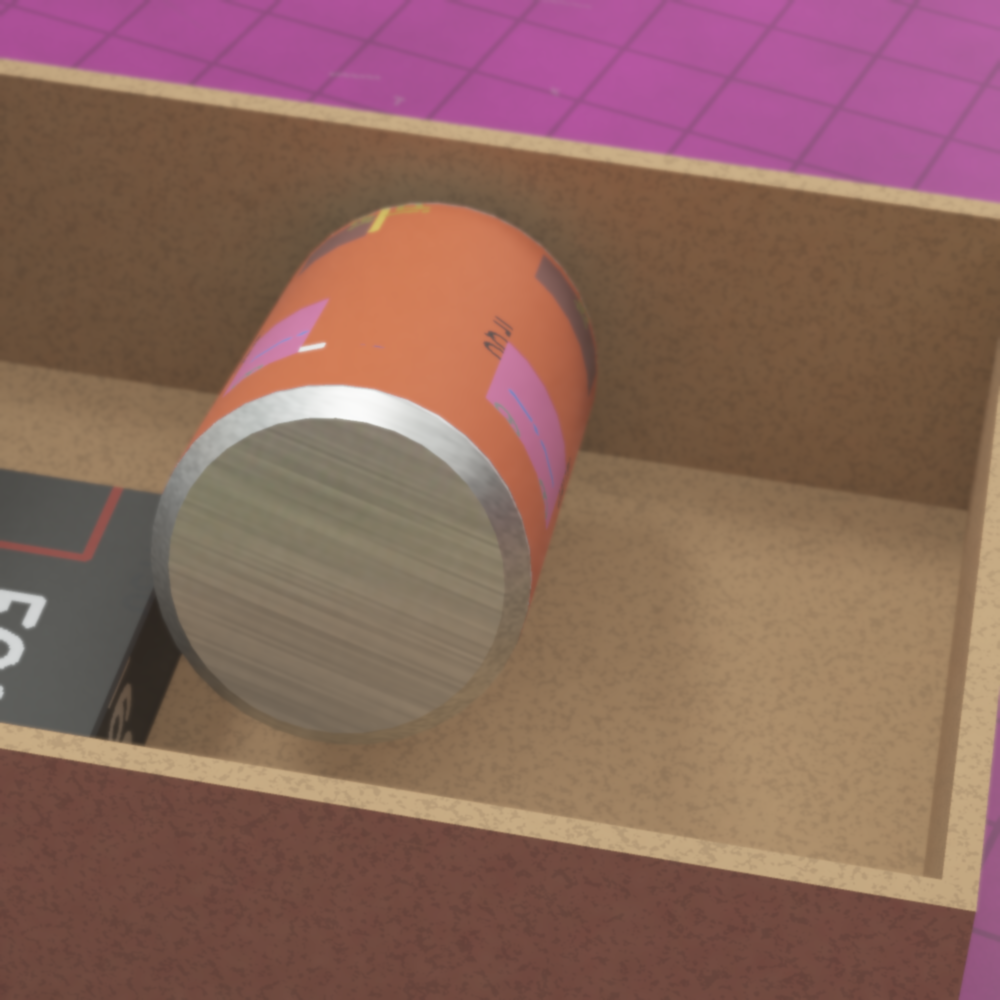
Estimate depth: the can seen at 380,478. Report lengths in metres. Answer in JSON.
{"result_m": 0.578}
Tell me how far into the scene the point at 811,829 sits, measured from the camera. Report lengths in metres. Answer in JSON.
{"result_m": 0.639}
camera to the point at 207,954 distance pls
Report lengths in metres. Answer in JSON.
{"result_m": 0.557}
